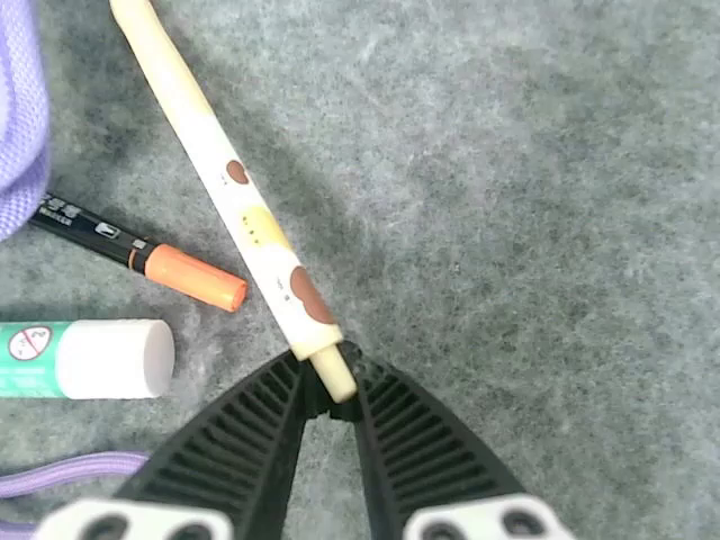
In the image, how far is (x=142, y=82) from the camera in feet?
0.512

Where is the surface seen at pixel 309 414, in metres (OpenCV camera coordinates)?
(-0.014, 0.033, 0.117)

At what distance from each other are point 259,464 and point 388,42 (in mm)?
126

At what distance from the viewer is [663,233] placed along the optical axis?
0.143 metres

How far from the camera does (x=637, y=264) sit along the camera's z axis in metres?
0.142

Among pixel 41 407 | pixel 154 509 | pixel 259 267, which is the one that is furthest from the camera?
pixel 41 407

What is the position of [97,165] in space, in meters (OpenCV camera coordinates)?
(-0.082, -0.031, 0.152)

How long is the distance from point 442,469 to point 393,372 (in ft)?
0.093

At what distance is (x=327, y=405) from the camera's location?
11.8 cm

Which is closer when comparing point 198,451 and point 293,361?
point 198,451

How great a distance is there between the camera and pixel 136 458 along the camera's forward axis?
13.6 cm

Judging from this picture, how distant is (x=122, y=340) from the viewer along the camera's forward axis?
12.6cm

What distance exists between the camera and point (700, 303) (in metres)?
0.139

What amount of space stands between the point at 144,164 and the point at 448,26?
101 mm

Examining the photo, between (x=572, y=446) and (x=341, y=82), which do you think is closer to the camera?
(x=572, y=446)

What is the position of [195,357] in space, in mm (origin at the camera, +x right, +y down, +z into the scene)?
(-49, 24, 141)

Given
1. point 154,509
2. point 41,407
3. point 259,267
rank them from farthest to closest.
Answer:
point 41,407, point 259,267, point 154,509

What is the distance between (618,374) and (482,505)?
0.079 metres

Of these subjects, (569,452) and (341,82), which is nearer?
(569,452)

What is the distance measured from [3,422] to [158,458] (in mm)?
84

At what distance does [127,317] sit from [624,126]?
15.3 centimetres

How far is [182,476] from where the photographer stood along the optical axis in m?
0.083

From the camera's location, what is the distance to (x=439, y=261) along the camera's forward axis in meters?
0.144
